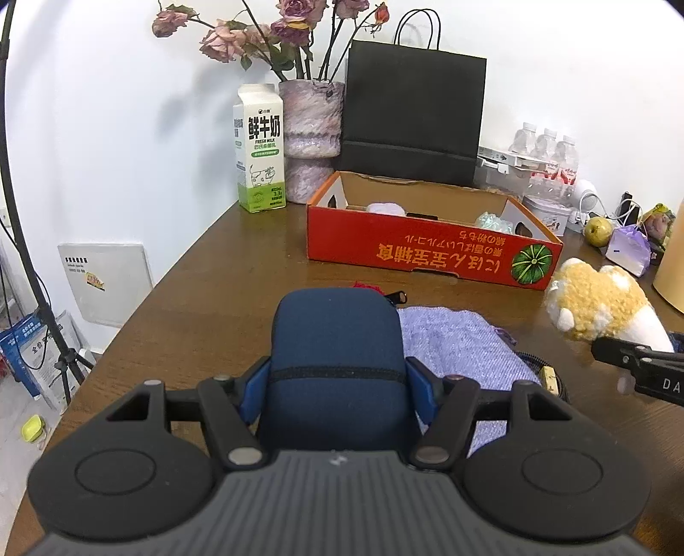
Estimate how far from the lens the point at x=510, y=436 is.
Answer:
About 6.0 centimeters.
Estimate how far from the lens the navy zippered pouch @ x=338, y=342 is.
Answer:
About 14.0 centimeters.
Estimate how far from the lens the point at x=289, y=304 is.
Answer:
About 16.3 centimeters.
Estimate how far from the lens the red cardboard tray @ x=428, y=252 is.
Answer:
About 36.7 centimeters.
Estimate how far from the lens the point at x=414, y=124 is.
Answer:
About 51.4 centimeters.
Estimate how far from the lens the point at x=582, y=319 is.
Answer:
About 16.9 centimeters.
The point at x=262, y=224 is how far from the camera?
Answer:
About 50.1 centimeters.
